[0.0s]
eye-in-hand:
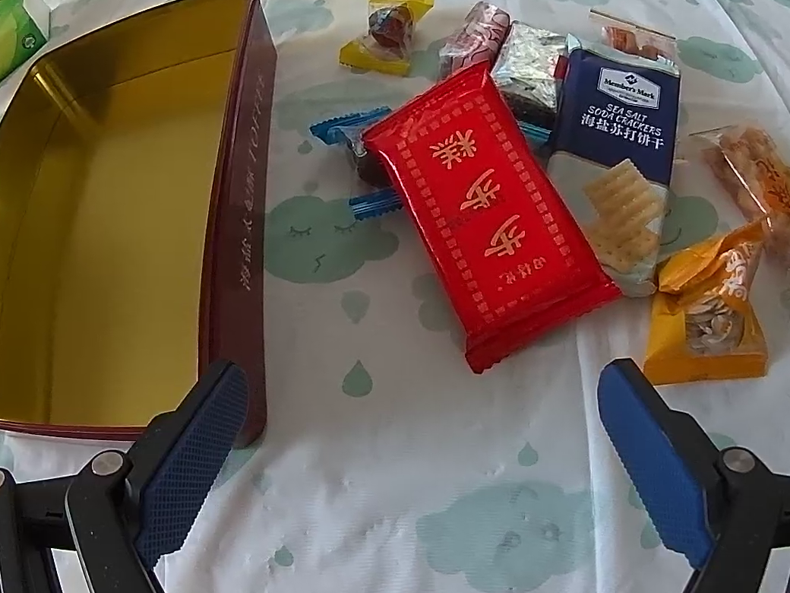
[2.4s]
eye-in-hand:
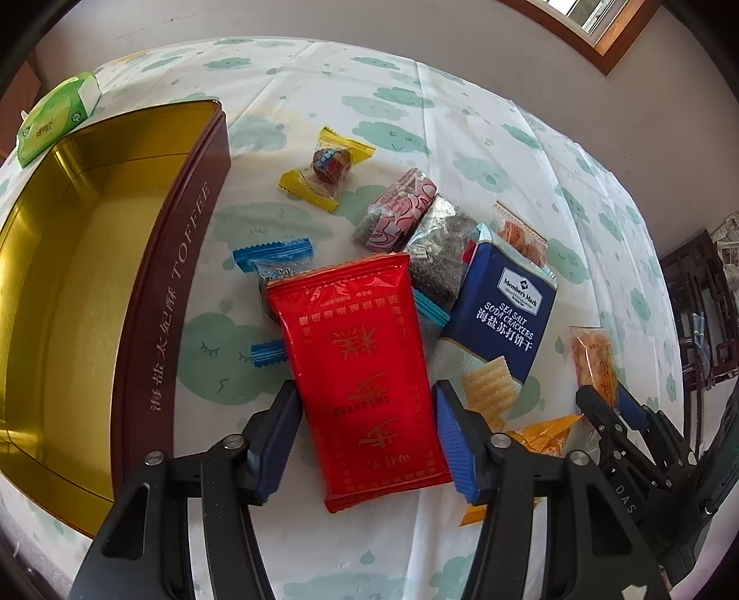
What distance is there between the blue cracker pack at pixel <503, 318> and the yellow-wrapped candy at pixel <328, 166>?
~13.3 cm
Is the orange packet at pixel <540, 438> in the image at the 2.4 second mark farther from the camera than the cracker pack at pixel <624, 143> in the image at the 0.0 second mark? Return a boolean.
false
